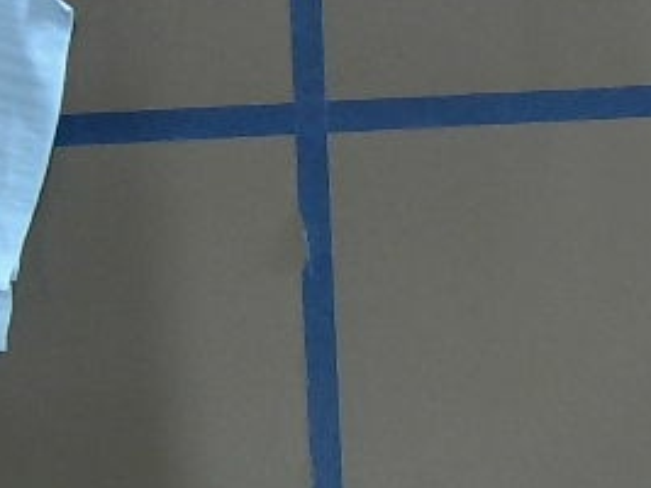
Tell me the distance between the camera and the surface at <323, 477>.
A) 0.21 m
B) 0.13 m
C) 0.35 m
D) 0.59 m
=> C) 0.35 m
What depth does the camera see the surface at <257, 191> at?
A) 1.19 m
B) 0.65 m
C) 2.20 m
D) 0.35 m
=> D) 0.35 m
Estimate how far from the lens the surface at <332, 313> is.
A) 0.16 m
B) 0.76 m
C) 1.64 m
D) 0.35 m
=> D) 0.35 m
